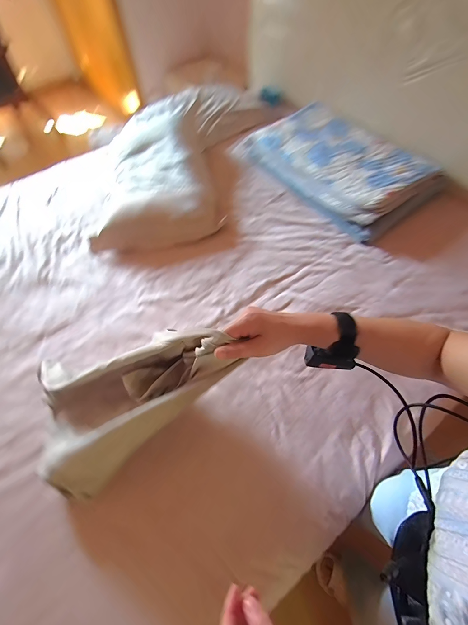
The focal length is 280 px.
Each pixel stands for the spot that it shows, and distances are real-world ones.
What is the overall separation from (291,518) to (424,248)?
3.304 ft

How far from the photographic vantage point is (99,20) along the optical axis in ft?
5.560

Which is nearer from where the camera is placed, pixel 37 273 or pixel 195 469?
pixel 195 469

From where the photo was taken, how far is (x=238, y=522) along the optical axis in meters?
0.655

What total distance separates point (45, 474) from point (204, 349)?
551mm

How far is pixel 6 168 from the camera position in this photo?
211.7 cm

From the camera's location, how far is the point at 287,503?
0.676m

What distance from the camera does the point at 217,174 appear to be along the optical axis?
1.149 meters

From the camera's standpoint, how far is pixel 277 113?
4.641 ft

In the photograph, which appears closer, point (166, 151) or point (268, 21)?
point (166, 151)

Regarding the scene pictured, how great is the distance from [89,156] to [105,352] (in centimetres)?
98.6

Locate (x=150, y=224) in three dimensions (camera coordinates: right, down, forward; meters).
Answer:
(-0.312, -0.326, 1.042)

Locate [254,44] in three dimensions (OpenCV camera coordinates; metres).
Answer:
(0.108, -1.405, 1.464)

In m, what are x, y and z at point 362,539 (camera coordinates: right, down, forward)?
(0.383, 0.675, 0.833)

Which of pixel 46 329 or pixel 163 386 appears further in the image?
pixel 46 329

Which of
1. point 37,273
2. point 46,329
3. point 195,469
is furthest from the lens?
point 37,273

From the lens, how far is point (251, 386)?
77.9 centimetres

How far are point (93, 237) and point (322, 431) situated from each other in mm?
992

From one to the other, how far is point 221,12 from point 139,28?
0.513m

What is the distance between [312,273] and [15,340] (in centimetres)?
98.8

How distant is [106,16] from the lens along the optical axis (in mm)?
1575

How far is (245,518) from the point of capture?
2.171 feet

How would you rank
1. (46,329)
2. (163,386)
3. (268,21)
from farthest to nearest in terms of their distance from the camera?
(268,21)
(46,329)
(163,386)
